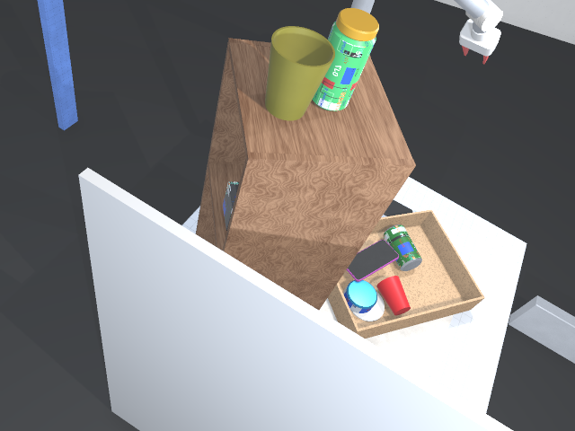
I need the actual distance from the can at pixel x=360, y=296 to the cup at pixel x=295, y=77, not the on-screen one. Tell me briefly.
Just about 0.74 m.
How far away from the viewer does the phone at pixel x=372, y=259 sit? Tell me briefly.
1.31 m or so.
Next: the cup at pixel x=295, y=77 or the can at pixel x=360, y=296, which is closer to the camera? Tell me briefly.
The cup is nearer.
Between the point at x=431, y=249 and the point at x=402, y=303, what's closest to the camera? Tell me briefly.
It looks like the point at x=402, y=303 is nearer.
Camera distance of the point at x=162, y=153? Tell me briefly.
It's 2.55 m away.
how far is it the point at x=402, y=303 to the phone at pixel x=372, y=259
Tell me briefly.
That's roughly 0.14 m.
